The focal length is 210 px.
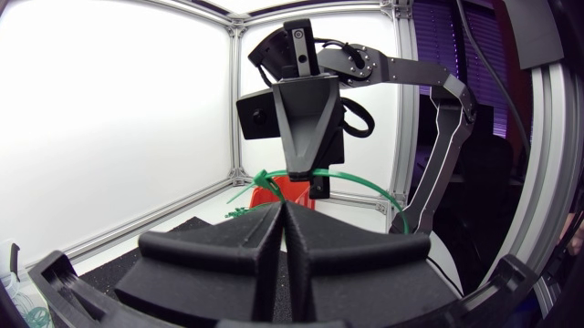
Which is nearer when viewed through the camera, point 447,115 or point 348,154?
point 447,115

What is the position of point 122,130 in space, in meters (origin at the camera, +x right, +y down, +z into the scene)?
(-0.487, -0.054, 0.489)

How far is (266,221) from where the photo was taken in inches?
2.71

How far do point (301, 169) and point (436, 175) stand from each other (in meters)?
0.340

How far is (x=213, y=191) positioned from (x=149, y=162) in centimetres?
32.4

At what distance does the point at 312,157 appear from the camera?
3.92 inches

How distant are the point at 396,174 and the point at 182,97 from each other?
0.830 metres

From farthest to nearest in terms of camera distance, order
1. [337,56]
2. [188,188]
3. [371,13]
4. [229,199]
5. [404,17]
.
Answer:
[229,199] > [188,188] > [371,13] > [404,17] > [337,56]

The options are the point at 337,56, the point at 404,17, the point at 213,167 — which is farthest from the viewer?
the point at 213,167

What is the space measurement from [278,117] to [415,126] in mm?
654

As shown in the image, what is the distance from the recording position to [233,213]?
533 mm

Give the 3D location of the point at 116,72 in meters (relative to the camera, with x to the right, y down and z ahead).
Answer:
(-0.495, -0.226, 0.434)

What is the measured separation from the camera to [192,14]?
25.02 inches

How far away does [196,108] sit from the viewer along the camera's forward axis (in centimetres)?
76.5

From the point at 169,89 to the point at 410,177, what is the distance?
2.985 feet

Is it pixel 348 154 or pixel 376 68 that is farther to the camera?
pixel 348 154

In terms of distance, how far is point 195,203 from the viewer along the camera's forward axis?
0.745 meters

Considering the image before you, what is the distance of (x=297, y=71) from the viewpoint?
0.511 feet

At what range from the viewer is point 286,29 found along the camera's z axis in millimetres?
138

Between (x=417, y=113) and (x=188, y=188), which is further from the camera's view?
(x=188, y=188)

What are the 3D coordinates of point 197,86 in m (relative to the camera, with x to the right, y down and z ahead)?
(-0.342, -0.249, 0.751)

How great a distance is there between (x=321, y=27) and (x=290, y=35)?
703 millimetres

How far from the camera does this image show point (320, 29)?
2.339 ft
